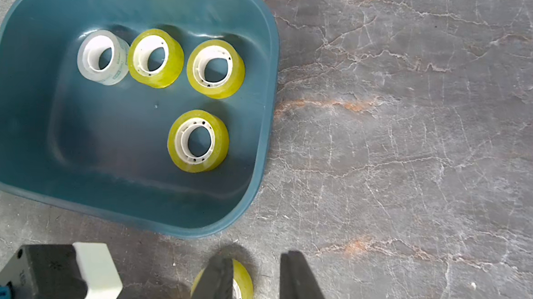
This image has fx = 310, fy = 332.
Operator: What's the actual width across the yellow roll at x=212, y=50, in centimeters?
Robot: About 4.6 centimeters, judging by the image.
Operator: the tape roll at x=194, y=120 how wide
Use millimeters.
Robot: My estimate is 52 millimeters.
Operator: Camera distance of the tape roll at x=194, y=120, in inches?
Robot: 10.2 inches, roughly.
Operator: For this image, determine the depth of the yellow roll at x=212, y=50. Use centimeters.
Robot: 26.7 centimeters from the camera.
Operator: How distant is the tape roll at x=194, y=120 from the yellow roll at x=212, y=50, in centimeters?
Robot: Best guess: 5.9 centimeters.
